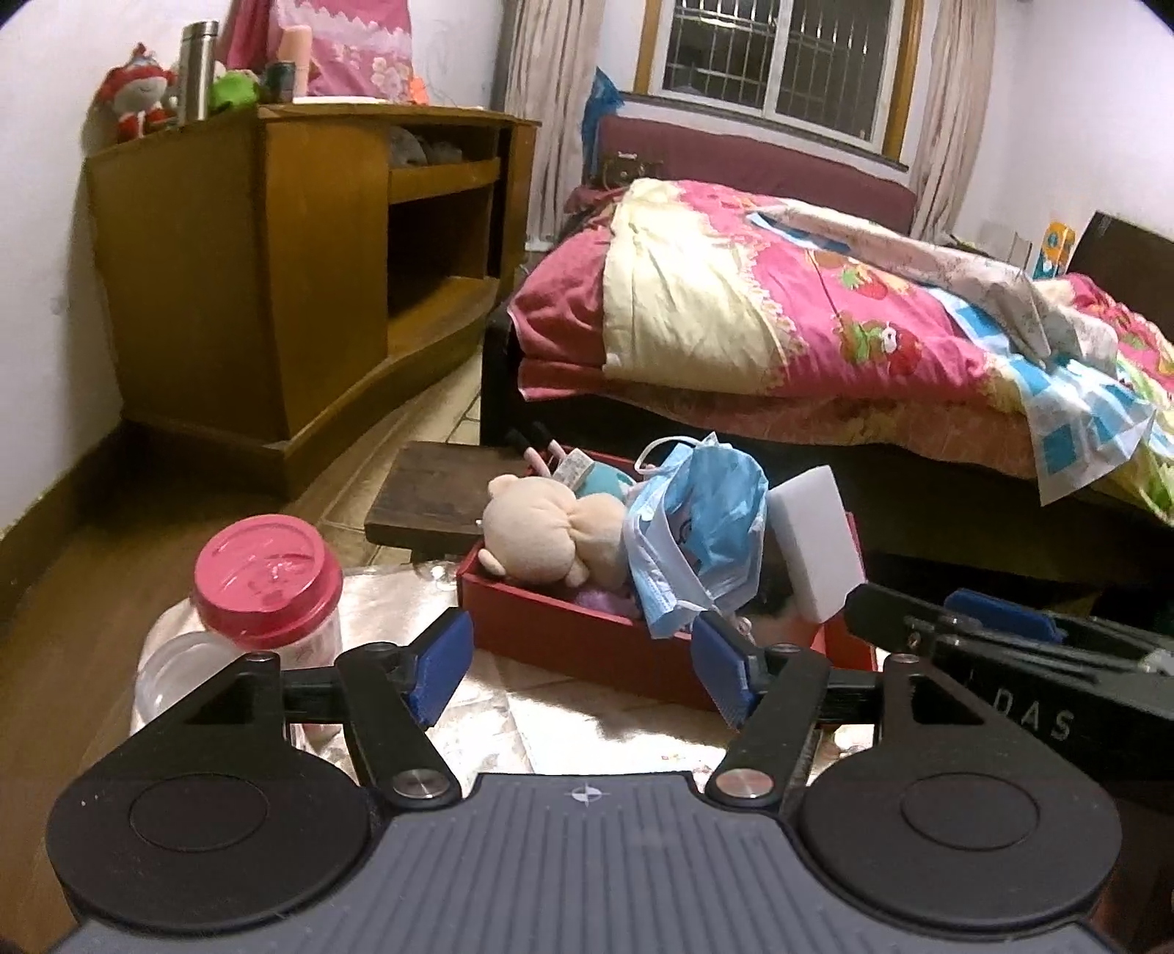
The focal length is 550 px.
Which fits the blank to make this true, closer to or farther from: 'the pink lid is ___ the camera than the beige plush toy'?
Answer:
closer to
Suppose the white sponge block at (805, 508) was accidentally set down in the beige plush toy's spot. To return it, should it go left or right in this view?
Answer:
right
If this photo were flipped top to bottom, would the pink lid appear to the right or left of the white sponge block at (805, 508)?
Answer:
left
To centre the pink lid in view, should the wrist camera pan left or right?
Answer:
left
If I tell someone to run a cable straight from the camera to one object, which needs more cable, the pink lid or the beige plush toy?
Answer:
the beige plush toy
